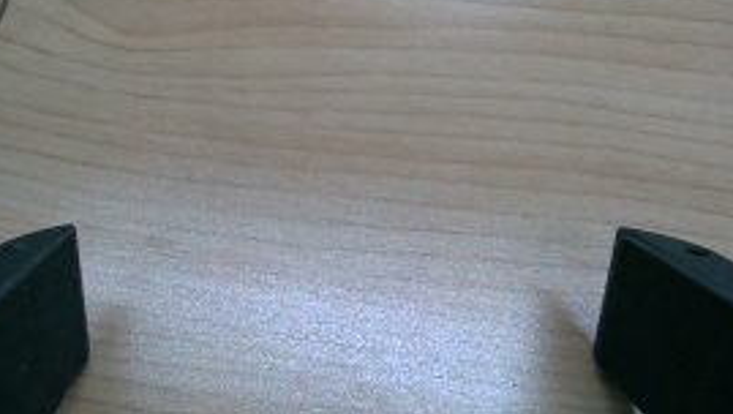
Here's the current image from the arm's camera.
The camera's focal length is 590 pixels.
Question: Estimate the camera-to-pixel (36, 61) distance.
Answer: Around 14.1 centimetres

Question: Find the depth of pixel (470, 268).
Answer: Around 12.5 centimetres

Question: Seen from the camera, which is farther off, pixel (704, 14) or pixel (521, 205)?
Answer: Pixel (704, 14)

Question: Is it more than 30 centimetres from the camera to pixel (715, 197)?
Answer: No

